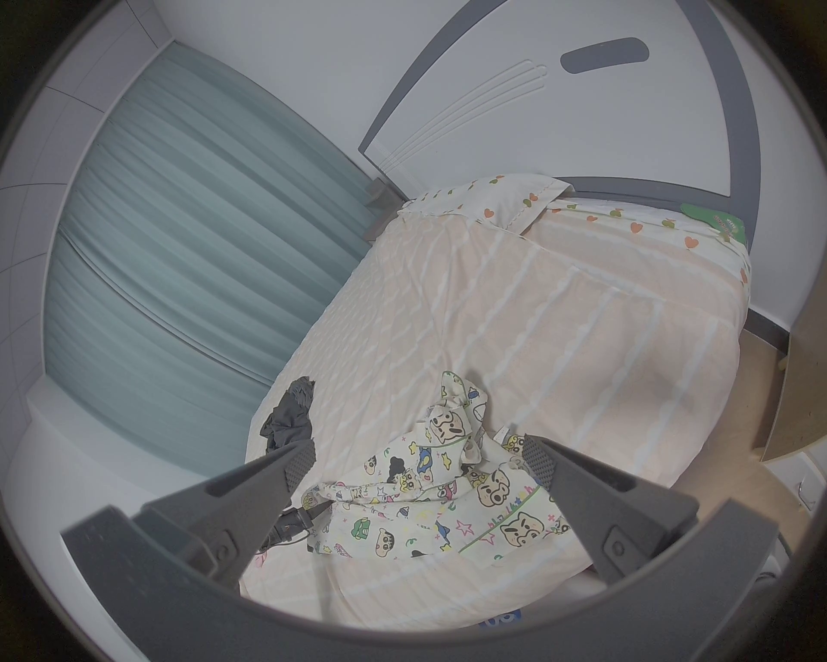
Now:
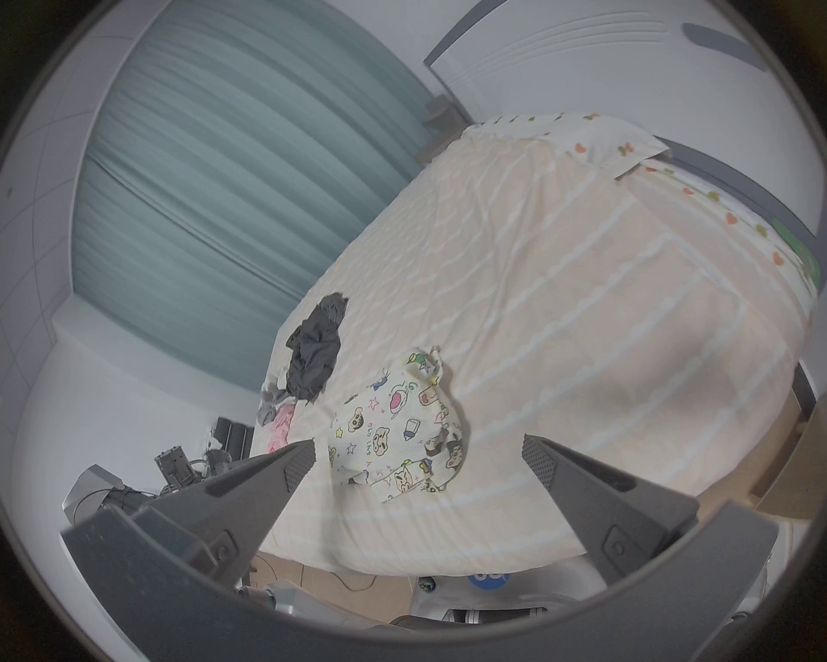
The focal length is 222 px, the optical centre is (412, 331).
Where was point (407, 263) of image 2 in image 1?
[363, 342]
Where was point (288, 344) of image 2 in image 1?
[262, 433]
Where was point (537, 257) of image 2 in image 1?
[467, 319]
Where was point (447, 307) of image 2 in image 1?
[400, 378]
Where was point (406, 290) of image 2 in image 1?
[365, 367]
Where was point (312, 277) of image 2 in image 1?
[279, 362]
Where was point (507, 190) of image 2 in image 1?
[433, 265]
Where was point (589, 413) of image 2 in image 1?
hidden
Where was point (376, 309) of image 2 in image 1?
[341, 389]
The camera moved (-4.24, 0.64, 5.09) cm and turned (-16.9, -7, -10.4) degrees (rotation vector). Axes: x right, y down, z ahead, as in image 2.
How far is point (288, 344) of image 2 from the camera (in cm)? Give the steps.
Match in image 1: (262, 433)
Lens distortion: too large to triangulate
Estimated depth: about 89.3 cm
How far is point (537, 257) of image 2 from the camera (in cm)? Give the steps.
Match in image 1: (467, 319)
Lens distortion: too large to triangulate
Estimated depth: about 33.5 cm
